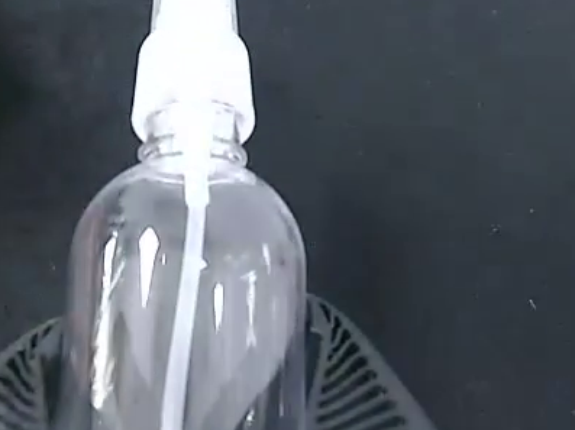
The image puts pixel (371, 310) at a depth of 19.9 centimeters.
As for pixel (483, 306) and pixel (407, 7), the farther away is pixel (407, 7).
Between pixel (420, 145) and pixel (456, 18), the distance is 5.9 centimeters.
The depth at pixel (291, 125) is 22.1 centimeters.
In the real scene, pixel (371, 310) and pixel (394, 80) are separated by 8.6 centimeters, point to point.
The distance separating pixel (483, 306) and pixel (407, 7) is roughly 11.4 centimeters.
